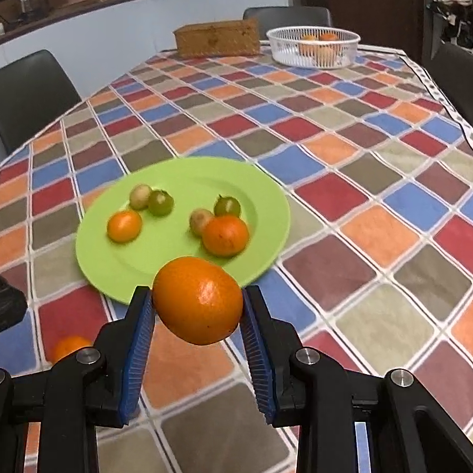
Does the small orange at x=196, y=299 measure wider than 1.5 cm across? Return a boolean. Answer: True
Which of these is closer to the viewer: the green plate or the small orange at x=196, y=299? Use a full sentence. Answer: Depth-wise, of the green plate and the small orange at x=196, y=299, the nearer is the small orange.
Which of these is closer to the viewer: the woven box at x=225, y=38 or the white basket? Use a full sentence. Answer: Of the white basket and the woven box at x=225, y=38, the one nearer the lens is the white basket.
